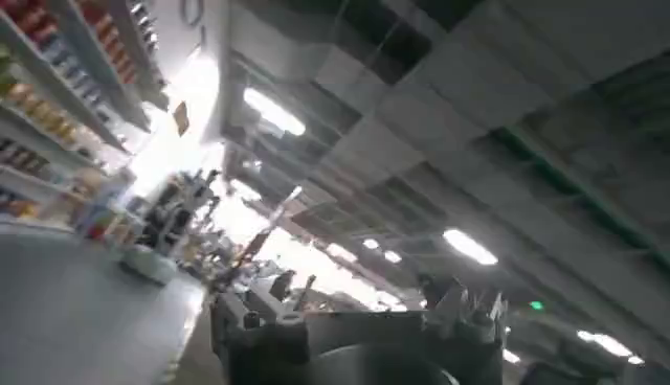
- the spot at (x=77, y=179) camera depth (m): 3.8
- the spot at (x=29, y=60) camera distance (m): 1.9
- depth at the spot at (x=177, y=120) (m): 6.0
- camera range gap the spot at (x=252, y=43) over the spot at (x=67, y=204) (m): 2.0
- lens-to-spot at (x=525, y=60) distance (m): 2.7
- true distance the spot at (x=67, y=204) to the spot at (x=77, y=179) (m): 0.3
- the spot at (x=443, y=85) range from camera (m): 3.6
